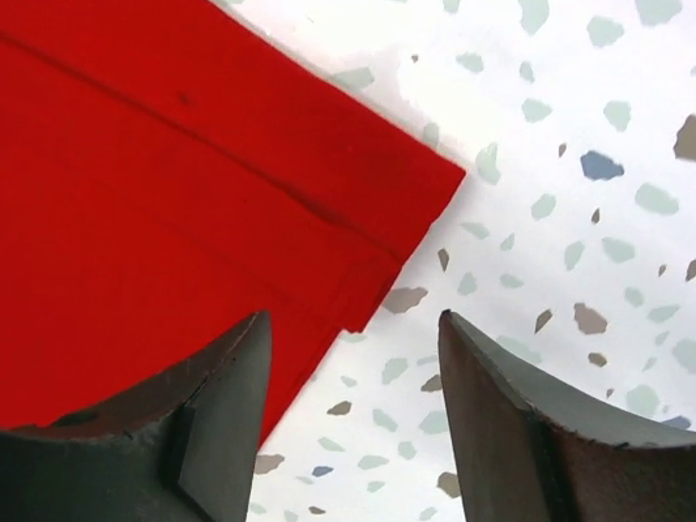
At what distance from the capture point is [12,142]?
221 millimetres

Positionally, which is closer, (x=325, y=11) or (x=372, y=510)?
(x=325, y=11)

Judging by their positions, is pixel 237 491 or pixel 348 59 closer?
pixel 237 491

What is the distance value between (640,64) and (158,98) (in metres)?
0.196

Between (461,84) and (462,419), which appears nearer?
(462,419)

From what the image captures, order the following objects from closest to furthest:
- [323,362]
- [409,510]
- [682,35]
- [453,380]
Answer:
[453,380] → [682,35] → [323,362] → [409,510]

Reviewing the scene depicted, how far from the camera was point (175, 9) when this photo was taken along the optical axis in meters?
0.201

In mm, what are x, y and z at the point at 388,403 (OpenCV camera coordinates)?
(21, 72, 260)

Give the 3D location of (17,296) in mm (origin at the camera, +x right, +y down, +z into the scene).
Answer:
(-157, 17, 245)

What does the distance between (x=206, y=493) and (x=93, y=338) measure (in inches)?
7.62

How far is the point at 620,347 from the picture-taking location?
24.5 cm

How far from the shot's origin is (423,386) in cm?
25.6

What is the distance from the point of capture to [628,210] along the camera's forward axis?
0.223m

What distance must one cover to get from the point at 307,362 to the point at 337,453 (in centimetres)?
5.7

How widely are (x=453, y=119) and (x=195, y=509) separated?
178 mm

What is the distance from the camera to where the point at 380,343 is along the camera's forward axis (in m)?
0.248

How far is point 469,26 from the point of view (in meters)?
0.200

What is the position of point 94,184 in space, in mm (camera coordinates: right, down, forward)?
(-111, -33, 226)

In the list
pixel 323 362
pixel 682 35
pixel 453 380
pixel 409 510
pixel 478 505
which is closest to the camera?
pixel 478 505

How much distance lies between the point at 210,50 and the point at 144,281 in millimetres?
108

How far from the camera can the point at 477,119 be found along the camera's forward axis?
0.212 meters

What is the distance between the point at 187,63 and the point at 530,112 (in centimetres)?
14.1

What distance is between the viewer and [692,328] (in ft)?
0.788
